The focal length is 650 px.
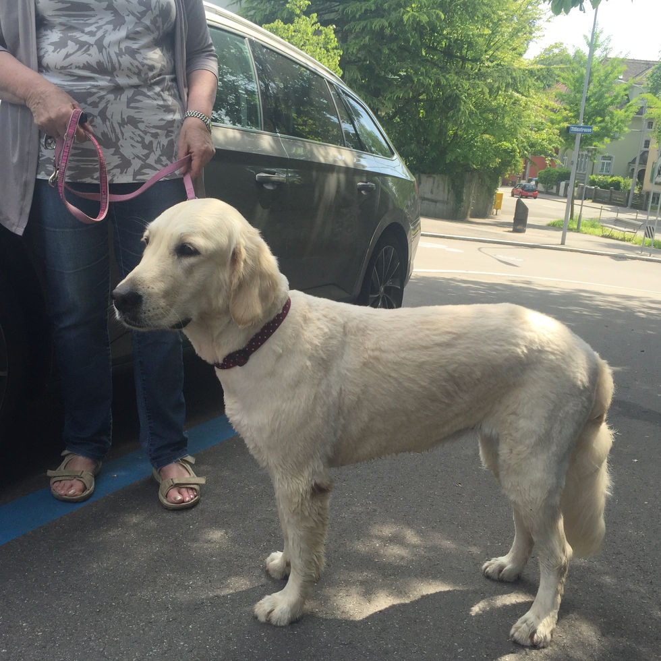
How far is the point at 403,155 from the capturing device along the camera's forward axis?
27.7m

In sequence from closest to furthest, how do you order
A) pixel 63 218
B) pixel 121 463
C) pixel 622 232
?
1. pixel 63 218
2. pixel 121 463
3. pixel 622 232

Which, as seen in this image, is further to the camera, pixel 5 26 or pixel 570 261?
pixel 570 261

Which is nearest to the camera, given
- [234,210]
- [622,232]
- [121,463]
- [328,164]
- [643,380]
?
[234,210]

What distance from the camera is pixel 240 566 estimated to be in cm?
257

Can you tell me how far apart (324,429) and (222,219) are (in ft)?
2.61

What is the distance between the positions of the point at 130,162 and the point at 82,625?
181 centimetres

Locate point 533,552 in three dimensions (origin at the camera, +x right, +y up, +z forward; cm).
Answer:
(89, -97, 283)

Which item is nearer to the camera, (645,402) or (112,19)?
(112,19)

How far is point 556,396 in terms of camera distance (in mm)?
2207

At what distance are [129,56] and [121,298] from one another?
1192 millimetres

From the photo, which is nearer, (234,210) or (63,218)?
(234,210)

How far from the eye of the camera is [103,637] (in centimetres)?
211

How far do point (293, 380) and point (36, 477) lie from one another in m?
1.64

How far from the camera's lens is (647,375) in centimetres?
585

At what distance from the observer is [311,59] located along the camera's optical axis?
477 cm

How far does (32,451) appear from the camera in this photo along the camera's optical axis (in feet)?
10.8

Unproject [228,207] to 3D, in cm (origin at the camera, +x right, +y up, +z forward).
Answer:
(-35, 42, 223)

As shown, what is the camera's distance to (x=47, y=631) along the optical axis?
2113mm

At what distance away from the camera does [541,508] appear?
2.23 metres

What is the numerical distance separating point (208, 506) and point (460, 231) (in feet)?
66.3

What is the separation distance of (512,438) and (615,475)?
71.0 inches

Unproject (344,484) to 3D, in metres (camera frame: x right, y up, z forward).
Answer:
(0.07, -0.79, 3.32)
